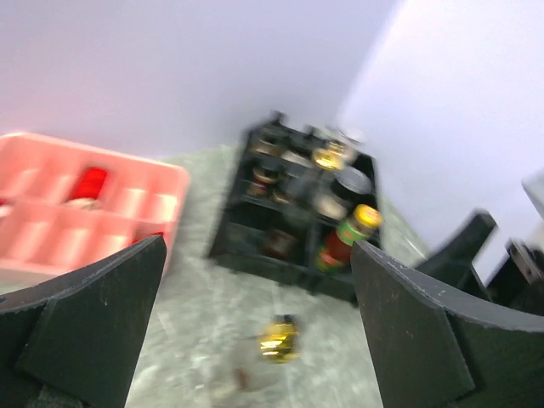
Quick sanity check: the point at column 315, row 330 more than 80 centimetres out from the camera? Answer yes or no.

no

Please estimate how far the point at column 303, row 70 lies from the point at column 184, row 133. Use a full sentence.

The point at column 184, row 133 lies at a distance from the point at column 303, row 70 of about 30.0 centimetres.

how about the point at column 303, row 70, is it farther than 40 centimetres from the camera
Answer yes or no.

yes

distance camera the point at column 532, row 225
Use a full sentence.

From the lens, the point at column 532, row 225 is about 62.0 centimetres away.

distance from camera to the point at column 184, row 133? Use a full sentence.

Looking through the camera, the point at column 184, row 133 is about 71.7 centimetres away.

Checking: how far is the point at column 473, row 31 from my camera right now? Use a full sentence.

Seen from the camera, the point at column 473, row 31 lies at a depth of 62.1 centimetres.

